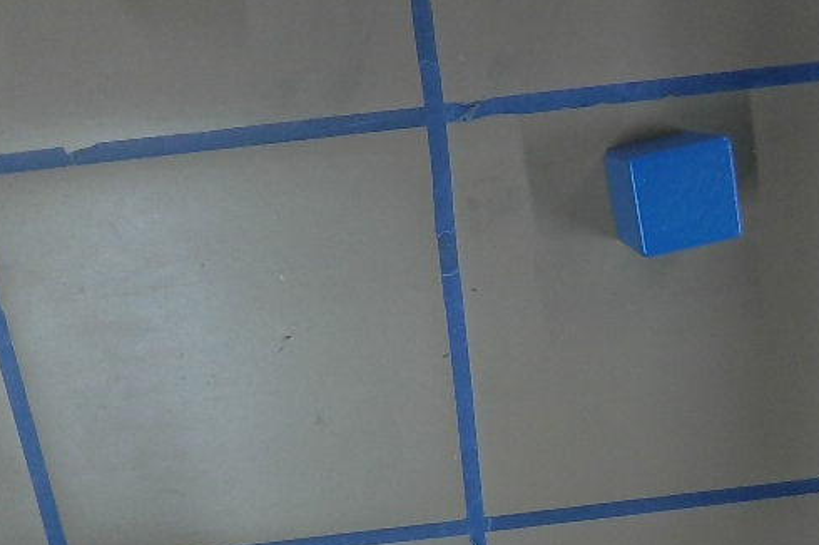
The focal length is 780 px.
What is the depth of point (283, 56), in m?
0.391
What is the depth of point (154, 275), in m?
0.417
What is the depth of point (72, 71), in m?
0.388
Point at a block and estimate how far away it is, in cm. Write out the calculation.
Pixel: (674, 199)
Endpoints: (613, 205), (736, 180)
Apparent size = sqrt((736 - 613)**2 + (205 - 180)**2) = 126 px
Physical size ~ 6.1 cm
Depth = focal length * physical size / apparent size = 780 * 6.1 / 126 = 37.8 cm
